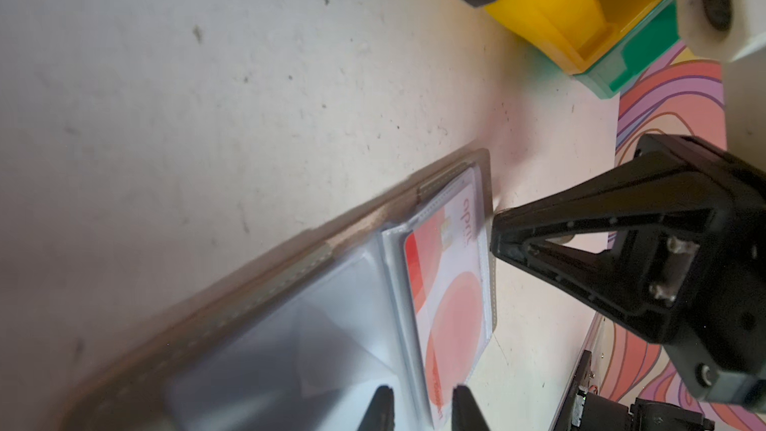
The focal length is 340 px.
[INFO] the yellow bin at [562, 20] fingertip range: 14.6 centimeters
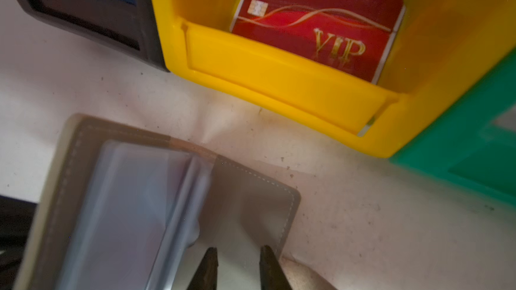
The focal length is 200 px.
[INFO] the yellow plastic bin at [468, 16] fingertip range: 11.4 centimeters
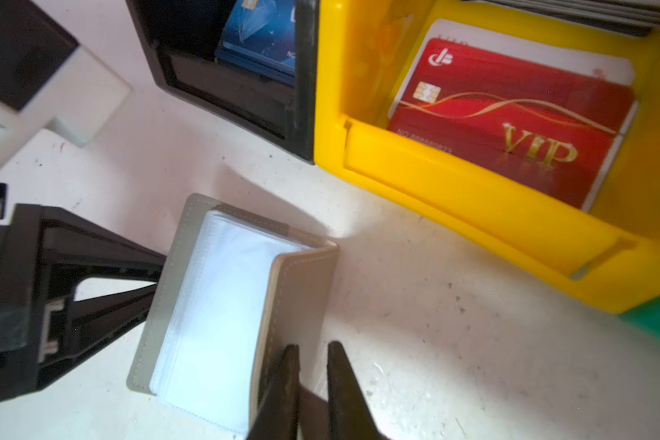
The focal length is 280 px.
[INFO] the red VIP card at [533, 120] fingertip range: 13.1 centimeters
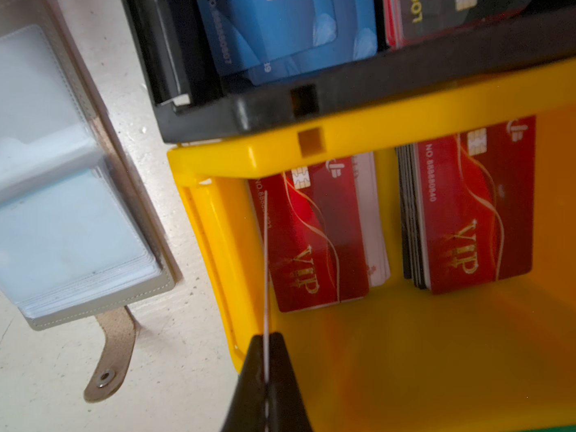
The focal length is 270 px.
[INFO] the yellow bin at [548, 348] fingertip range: 12.1 centimeters
